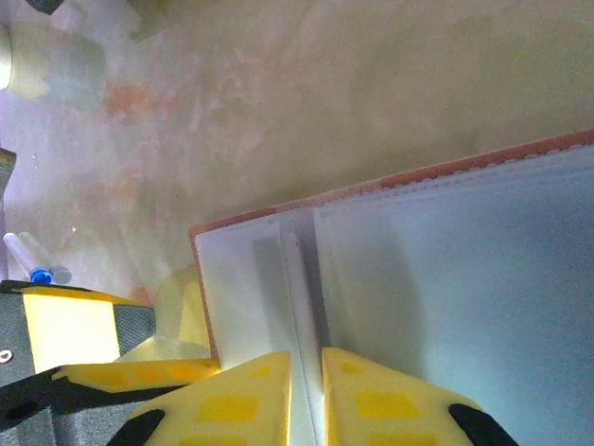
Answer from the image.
Work out how far the thin pale strip at pixel [301, 290] is from the camera's viewpoint. I need it in cm.
10.7
Quick one: depth of pixel [398, 127]? I need it in cm.
9.5
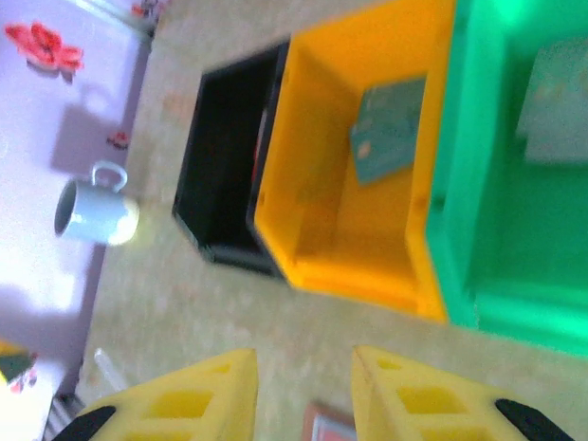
Work out how far the green bin at pixel [523, 257] is from the camera's viewpoint. I need it in cm.
20.2
Quick one: depth of pixel [395, 12]? I need it in cm.
21.1
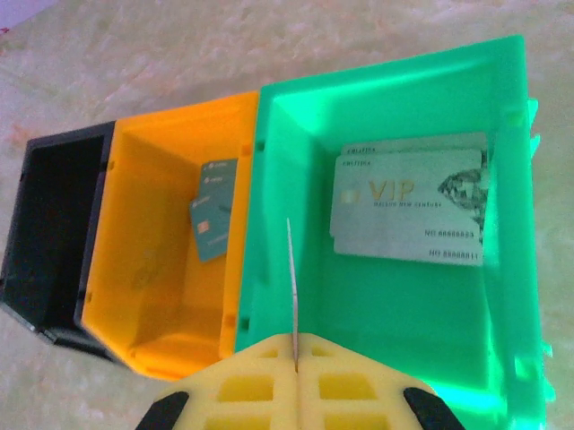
Work out how far pixel [529, 177] is from the camera's viewpoint. I need it in cm.
12.5
Quick one: depth of the green bin at pixel [386, 98]? I need it in cm.
16.9
